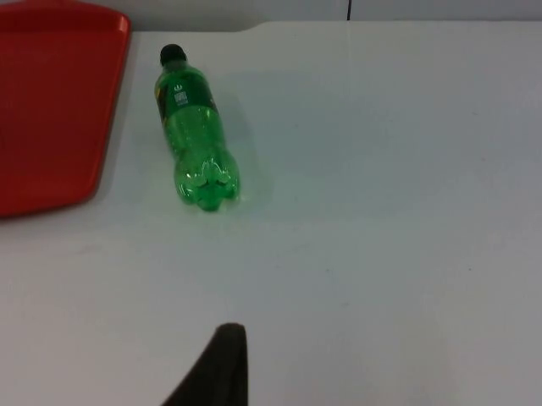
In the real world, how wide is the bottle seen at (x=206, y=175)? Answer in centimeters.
5.6 cm.
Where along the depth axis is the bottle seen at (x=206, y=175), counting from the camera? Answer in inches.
18.7 in.
